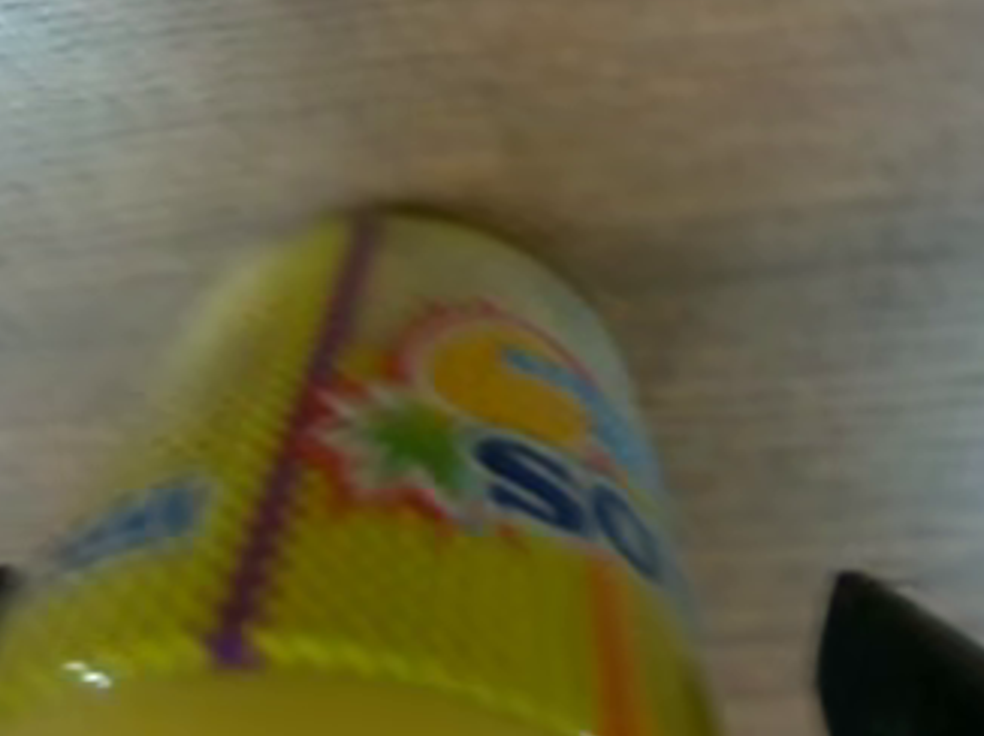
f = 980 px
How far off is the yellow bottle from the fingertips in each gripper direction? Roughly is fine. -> Shift 0 cm left, 3 cm up and 3 cm back.
